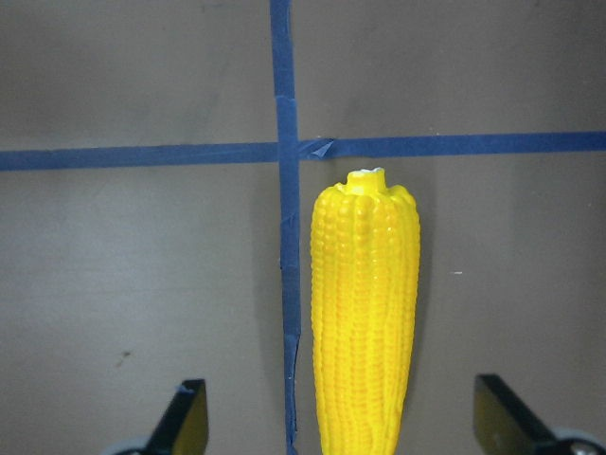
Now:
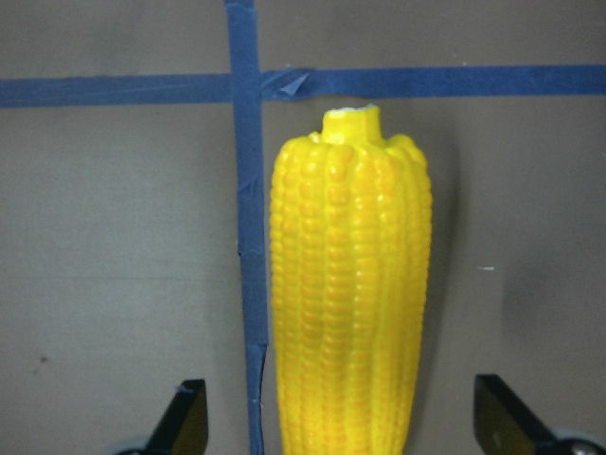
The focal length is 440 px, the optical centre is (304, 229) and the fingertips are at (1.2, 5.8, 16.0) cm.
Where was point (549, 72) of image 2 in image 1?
[494, 139]
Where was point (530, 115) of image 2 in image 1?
[482, 167]
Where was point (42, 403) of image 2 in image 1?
[122, 388]
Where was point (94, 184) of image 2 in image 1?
[176, 220]
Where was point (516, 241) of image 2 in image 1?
[477, 252]
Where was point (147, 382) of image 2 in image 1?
[206, 368]
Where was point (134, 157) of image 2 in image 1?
[206, 201]
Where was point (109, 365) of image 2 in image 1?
[178, 356]
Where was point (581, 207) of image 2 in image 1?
[520, 228]
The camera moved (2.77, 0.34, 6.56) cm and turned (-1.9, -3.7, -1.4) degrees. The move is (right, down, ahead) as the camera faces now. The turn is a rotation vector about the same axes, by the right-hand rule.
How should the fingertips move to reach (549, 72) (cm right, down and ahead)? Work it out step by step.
Match in image 1: (494, 139)
Lens distortion: small
Without the rotation = (494, 139) rotated by (1.9, 3.7, 1.4) degrees = (533, 126)
Disparity in y = 126 - 72 = 54 px
Pixels from centre = 126 - 229 = -103 px
Depth = (focal length * move down - pixels from centre * move ahead) / disparity = (440 * 0.34 - (-103) * 6.56) / 54 = (149.6 - (-675.68)) / 54 = 825.28 / 54 = 15.3 cm
Right of the camera = (x - centre x) * depth / focal length = (549 - 304) * 15.3 / 440 = 8.5 cm
Down from the camera = (y - centre y) * depth / focal length = (72 - 229) * 15.3 / 440 = -5.5 cm
From the fingertips = (right, down, depth) - fingertips = (8.5, -5.5, 15.3) - (1.2, 5.8, 16.0) = (7.3, -11.3, -0.7) cm
Between the fingers? no
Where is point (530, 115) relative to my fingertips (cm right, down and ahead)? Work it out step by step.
Match in image 1: (482, 167)
Lens distortion: small
Without the rotation = (482, 167) rotated by (1.9, 3.7, 1.4) degrees = (519, 155)
Disparity in y = 155 - 115 = 40 px
Pixels from centre = 155 - 229 = -74 px
Depth = (focal length * move down - pixels from centre * move ahead) / disparity = (440 * 0.34 - (-74) * 6.56) / 40 = (149.6 - (-485.44)) / 40 = 635.04 / 40 = 15.9 cm
Right of the camera = (x - centre x) * depth / focal length = (530 - 304) * 15.9 / 440 = 8.2 cm
Down from the camera = (y - centre y) * depth / focal length = (115 - 229) * 15.9 / 440 = -4.1 cm
From the fingertips = (right, down, depth) - fingertips = (8.2, -4.1, 15.9) - (1.2, 5.8, 16.0) = (7.0, -9.9, -0.1) cm
Between the fingers? no
